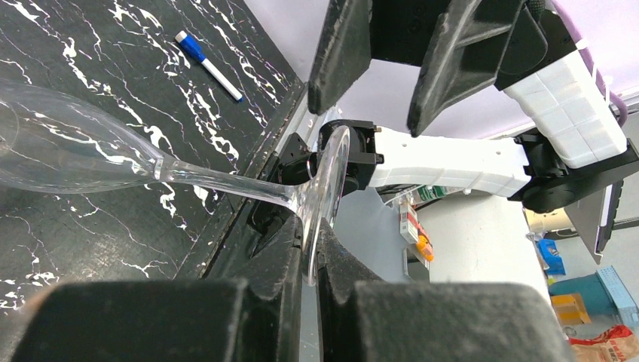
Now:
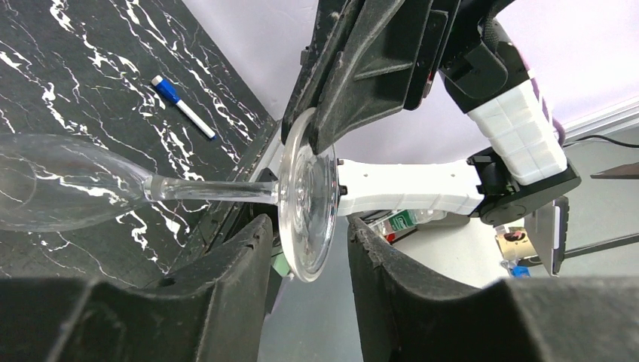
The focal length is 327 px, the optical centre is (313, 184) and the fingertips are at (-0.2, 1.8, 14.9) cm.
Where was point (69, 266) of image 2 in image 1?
[99, 233]
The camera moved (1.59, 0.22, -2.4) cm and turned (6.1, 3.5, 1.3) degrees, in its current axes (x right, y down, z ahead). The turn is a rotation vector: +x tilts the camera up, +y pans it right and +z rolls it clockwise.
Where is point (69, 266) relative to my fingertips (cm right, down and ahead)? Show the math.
In image 1: (99, 233)
Lens distortion: small, but the parallax is too slight for a reliable depth
Depth ≈ 27.2 cm
Right of the camera ≈ -20.6 cm
Down from the camera ≈ 7.0 cm
From the fingertips = (right, down, depth) - fingertips = (-20.6, 7.0, 27.2) - (-0.2, 1.8, 14.9) = (-20.4, 5.2, 12.3) cm
Would closing now pinch that exact spot? no
